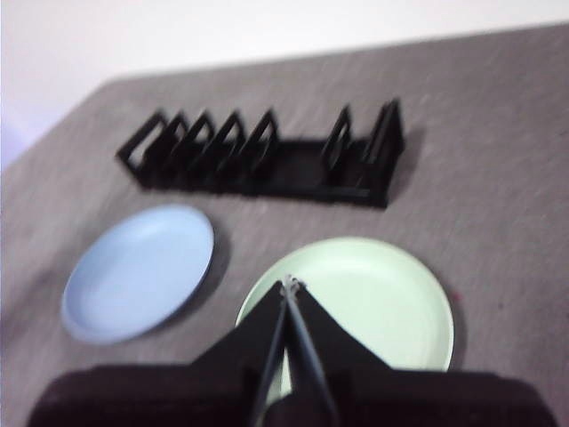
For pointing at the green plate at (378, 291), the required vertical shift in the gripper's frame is down.
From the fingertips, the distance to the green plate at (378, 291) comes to 29.0 cm.
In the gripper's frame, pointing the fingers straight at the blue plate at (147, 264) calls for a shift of 18.8 cm to the left and 18.2 cm down.
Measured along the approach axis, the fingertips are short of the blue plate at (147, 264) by 35.1 cm.
